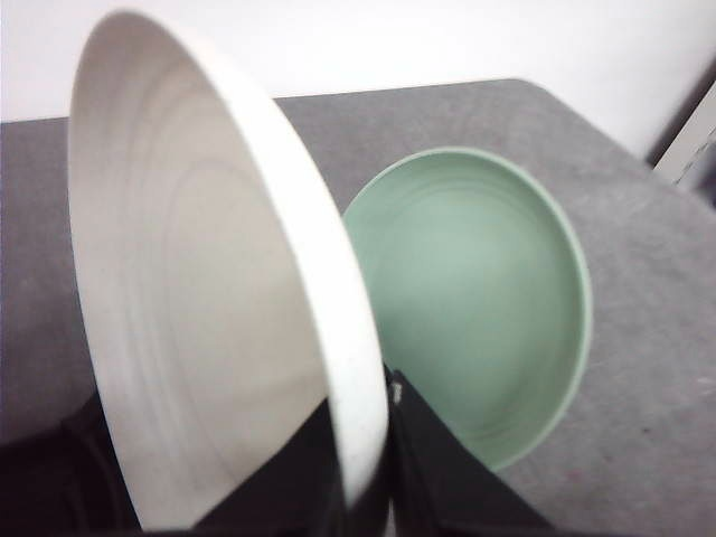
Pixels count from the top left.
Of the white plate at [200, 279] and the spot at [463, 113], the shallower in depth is the white plate at [200, 279].
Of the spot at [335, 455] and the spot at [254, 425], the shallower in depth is the spot at [335, 455].
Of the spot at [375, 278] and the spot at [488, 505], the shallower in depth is the spot at [488, 505].
